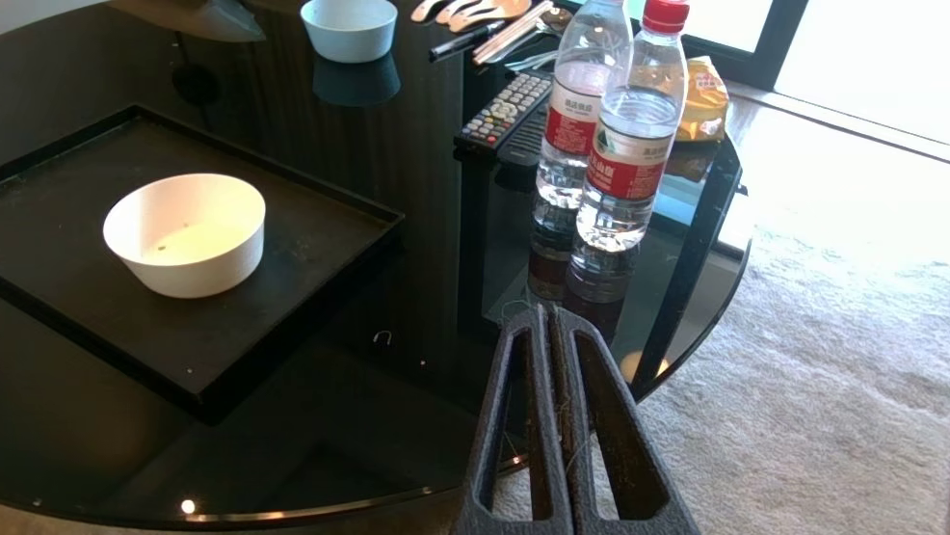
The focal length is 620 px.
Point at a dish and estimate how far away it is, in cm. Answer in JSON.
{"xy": [185, 233], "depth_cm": 52.6}
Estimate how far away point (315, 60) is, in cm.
77.7
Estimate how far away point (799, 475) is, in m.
0.96
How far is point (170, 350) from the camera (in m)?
0.45
